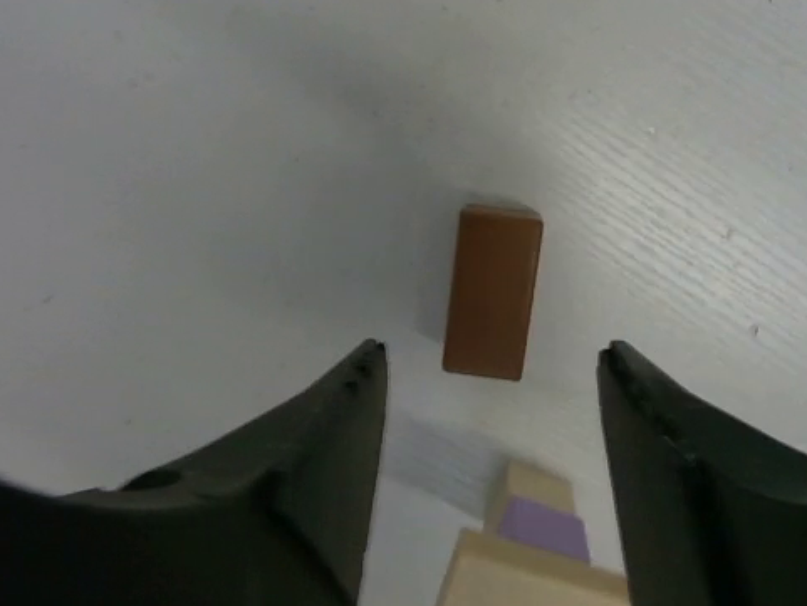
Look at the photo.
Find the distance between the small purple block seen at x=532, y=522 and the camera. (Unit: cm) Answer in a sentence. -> The small purple block seen at x=532, y=522 sits 23.6 centimeters from the camera.
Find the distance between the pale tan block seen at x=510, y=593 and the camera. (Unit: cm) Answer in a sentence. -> The pale tan block seen at x=510, y=593 sits 20.6 centimeters from the camera.
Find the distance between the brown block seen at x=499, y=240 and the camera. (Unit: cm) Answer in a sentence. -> The brown block seen at x=499, y=240 sits 23.3 centimeters from the camera.
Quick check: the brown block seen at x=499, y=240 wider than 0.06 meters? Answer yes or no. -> no
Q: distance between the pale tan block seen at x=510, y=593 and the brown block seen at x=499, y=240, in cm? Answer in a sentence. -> The pale tan block seen at x=510, y=593 and the brown block seen at x=499, y=240 are 11.4 centimeters apart.
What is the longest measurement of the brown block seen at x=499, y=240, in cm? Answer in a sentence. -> The estimate for the length of the brown block seen at x=499, y=240 is 6.1 centimeters.
